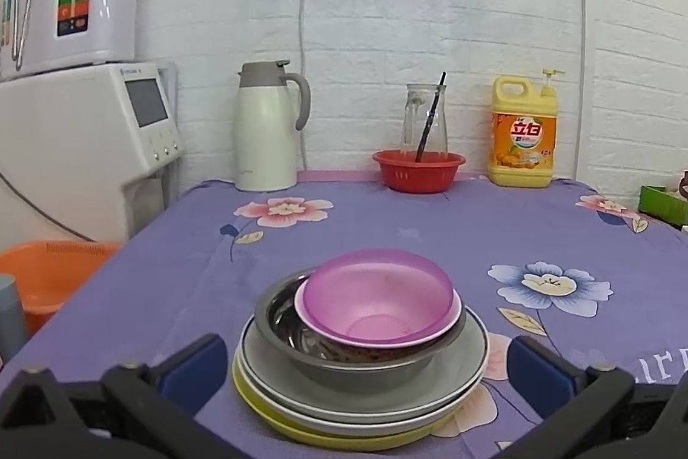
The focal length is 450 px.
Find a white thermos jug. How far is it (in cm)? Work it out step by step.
Location: (267, 123)
Edge pixels: (234, 121), (301, 129)
Apparent size = √((301 - 234)² + (129 - 121)²) = 67 px
Real size ≈ 13.5 cm
Distance = focal length · real size / apparent size = 450 · 13.5 / 67 = 90.7 cm
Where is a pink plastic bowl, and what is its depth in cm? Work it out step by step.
Location: (372, 296)
Edge pixels: (302, 297), (453, 297)
Apparent size = 453 - 302 = 151 px
Real size ≈ 10.2 cm
Distance = focal length · real size / apparent size = 450 · 10.2 / 151 = 30.4 cm
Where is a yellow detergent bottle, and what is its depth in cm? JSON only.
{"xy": [523, 116], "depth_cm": 88.8}
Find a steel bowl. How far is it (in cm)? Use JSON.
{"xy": [335, 364], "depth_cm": 24.7}
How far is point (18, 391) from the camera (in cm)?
6.7
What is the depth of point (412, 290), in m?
0.32
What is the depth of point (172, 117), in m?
0.92
